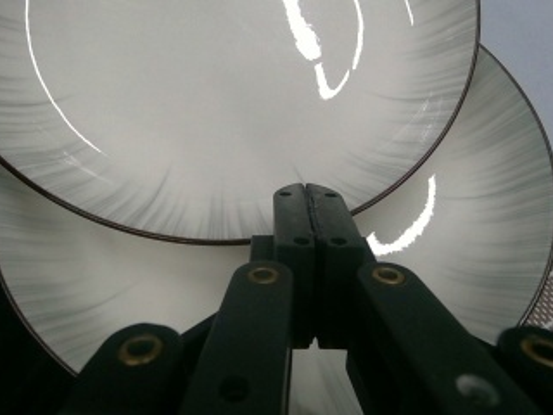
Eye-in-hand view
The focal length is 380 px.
**Ranking the point at (370, 19) and the point at (54, 184) by distance from the camera, which comes out farther? Reply in plain English.**
The point at (370, 19) sits farther back.

**Not the pixel distance, the real one: how far is the point at (370, 19) from the point at (303, 163)? Reply in plain English.**
7.5 centimetres

**What is the depth value of the point at (303, 163)? Reply in plain English.**
Looks like 15.7 centimetres.

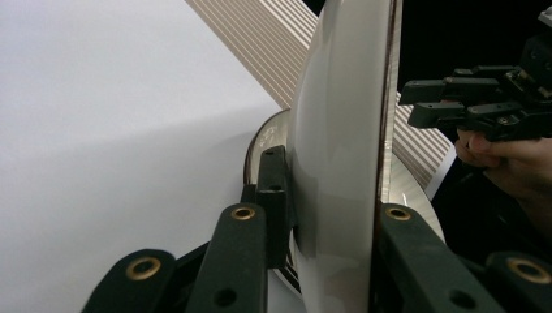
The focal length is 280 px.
**Ranking the point at (133, 178) and the point at (383, 30) by distance from the camera, which comes out farther? Reply in plain English.**
The point at (133, 178) sits farther back.

**Not the pixel distance, the real one: how far is the point at (133, 178) from the point at (292, 93)? Reply in plain English.**
21.2 centimetres

**What is the depth value of the point at (42, 20)? Reply in plain English.**
Looks like 22.7 centimetres.

